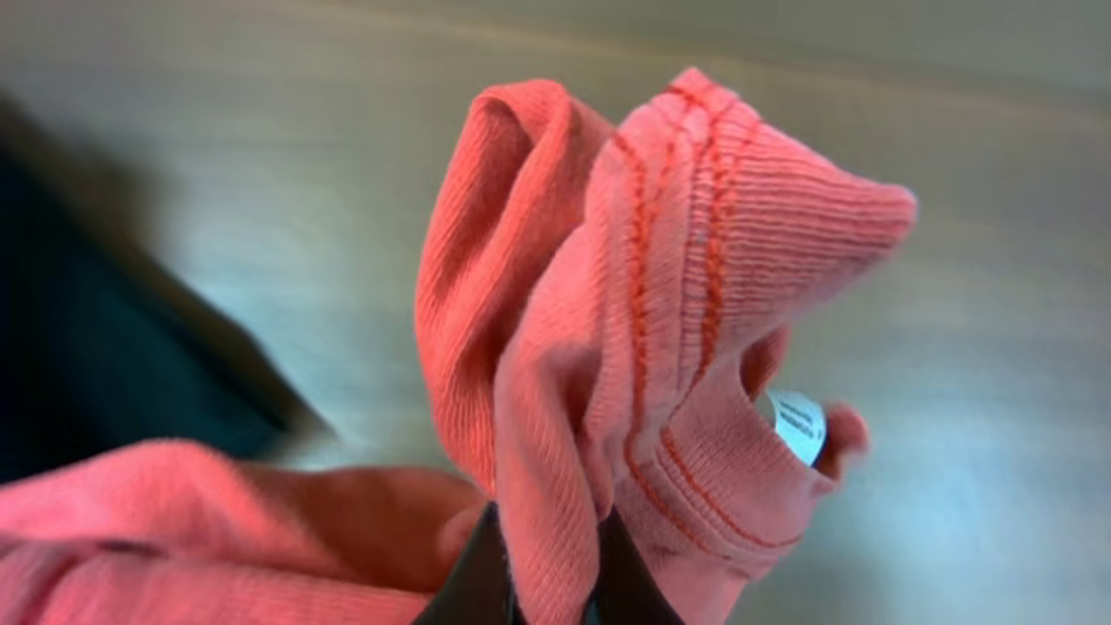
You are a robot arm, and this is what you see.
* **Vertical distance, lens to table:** 0.316 m
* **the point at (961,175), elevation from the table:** 0.000 m
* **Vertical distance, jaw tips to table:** 0.216 m
